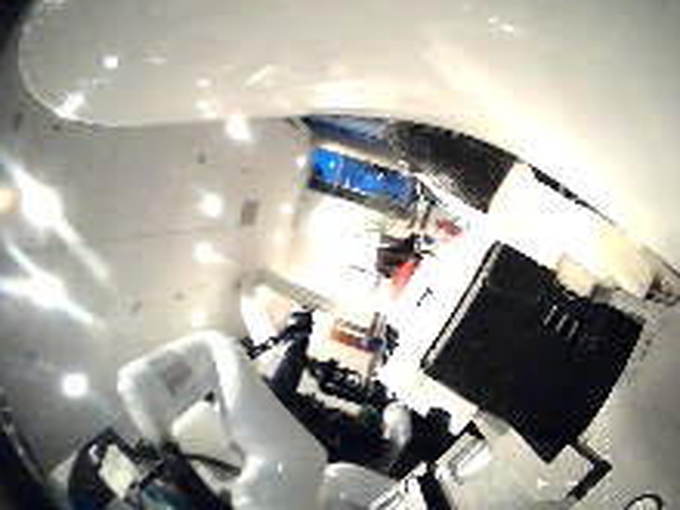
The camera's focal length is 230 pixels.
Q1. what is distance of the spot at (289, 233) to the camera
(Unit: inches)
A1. roughly 268.0 inches

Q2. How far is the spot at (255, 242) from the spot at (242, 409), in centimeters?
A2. roughly 569.3 centimeters

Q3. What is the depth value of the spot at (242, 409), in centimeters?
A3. roughly 23.8 centimeters

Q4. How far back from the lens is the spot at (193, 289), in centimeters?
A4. roughly 421.5 centimeters

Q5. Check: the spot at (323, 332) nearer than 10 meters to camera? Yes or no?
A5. yes

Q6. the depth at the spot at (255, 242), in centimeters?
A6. roughly 557.8 centimeters

